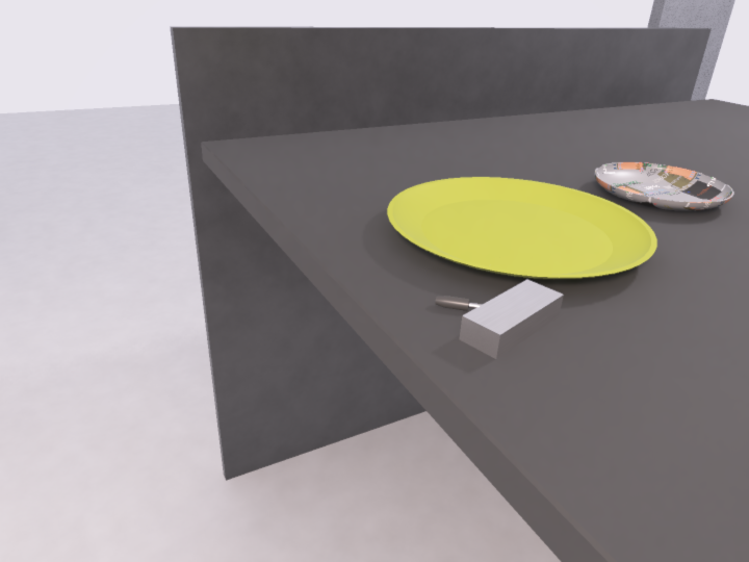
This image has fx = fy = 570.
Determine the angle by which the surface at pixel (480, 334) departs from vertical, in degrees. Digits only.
0
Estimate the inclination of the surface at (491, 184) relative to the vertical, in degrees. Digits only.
60
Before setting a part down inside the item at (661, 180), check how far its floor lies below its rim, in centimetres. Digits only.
1.8
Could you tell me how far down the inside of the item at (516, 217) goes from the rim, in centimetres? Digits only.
1.5
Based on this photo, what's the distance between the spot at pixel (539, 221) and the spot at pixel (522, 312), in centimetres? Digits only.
21.7
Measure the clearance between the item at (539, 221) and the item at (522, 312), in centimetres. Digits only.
0.5
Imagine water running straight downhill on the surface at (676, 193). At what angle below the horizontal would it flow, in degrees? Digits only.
1
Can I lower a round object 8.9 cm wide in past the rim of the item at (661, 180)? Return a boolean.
True
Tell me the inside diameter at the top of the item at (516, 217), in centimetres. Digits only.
23.8
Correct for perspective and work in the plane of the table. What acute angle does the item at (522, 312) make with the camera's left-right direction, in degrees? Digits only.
44
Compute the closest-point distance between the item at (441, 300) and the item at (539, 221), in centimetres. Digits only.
3.3
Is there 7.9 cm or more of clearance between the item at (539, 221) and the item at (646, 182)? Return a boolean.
False
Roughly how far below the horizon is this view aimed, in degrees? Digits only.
28
